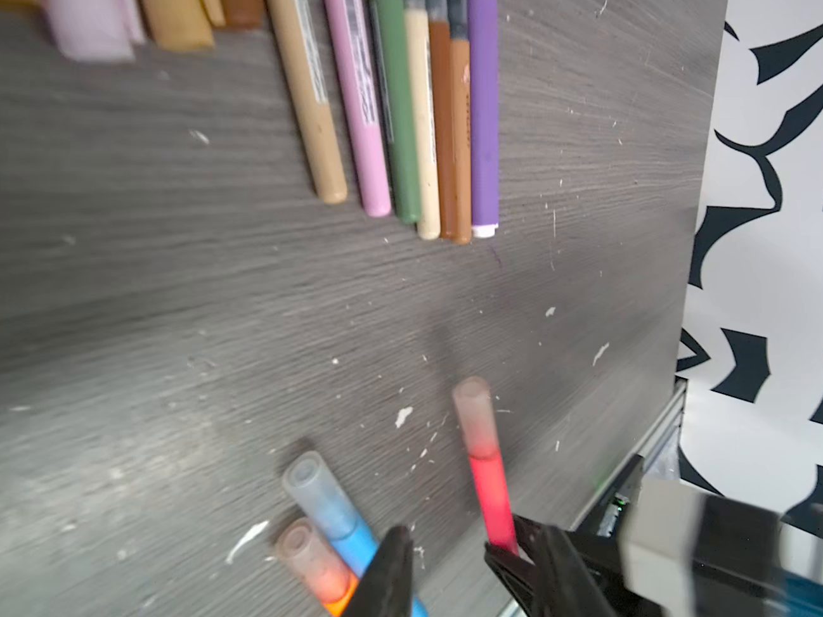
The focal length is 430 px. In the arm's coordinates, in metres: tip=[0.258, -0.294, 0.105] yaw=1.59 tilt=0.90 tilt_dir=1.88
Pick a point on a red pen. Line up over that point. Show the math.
Red pen: at (488, 491)
Going straight down, the gripper lands at: (265, 421)
Offset right in the picture ~ 0.089 m
Offset up in the picture ~ -0.061 m
Picture right, in the arm's axes = (cos(yaw), sin(yaw)) = (cos(1.59), sin(1.59)) = (-0.019, 1.000)
Picture up, in the arm's axes = (-sin(yaw), cos(yaw)) = (-1.000, -0.019)
Move = offset right * picture right + offset up * picture up = 0.089 * (-0.019, 1.000) + (-0.061) * (-1.000, -0.019) = (0.059, 0.090) m
Target = tip + move = (0.258, -0.294) + (0.059, 0.090) = (0.317, -0.204) m
Length of the move = sqrt(0.059**2 + 0.090**2) = 0.108 m
Lined up to begin with (within 0.02 m)? 0.108 >= 0.02, so no
